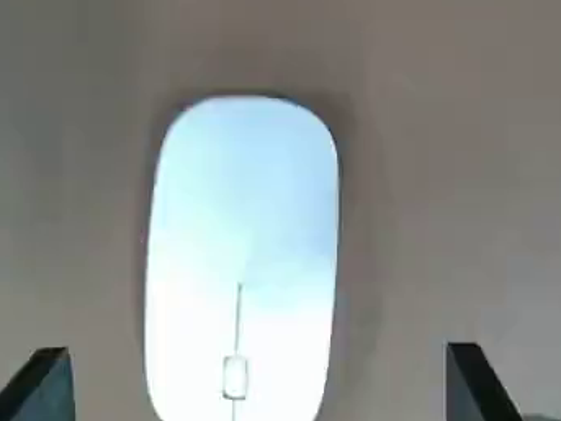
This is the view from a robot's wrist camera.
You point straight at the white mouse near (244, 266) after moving 1 centimeter left and 1 centimeter up.
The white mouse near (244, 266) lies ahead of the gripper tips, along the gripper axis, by 4 centimeters.
